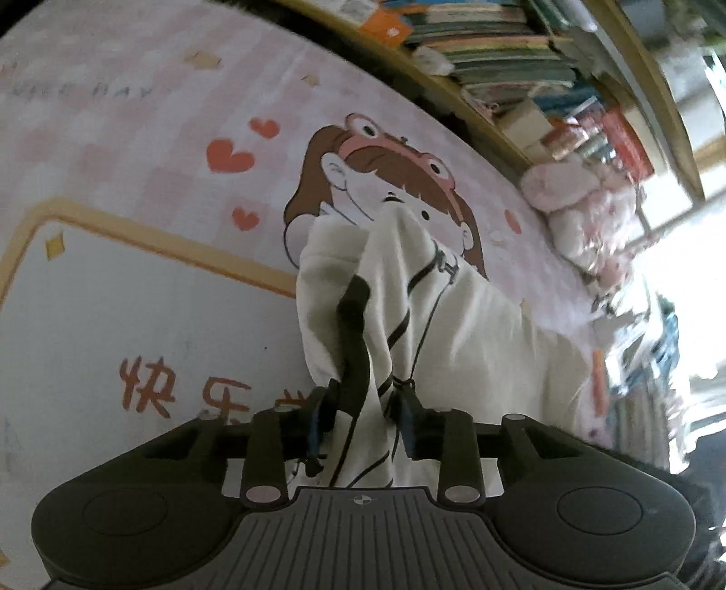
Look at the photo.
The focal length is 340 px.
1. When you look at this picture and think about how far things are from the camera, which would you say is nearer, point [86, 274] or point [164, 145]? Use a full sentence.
Out of point [86, 274] and point [164, 145], closest to the camera is point [86, 274].
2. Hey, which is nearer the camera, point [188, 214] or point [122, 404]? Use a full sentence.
The nearer to the camera, of point [188, 214] and point [122, 404], is point [122, 404].
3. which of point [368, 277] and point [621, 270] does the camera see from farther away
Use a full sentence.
Between point [368, 277] and point [621, 270], the more distant from the lens is point [621, 270].
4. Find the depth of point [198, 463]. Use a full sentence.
Looking through the camera, point [198, 463] is about 6.5 centimetres away.
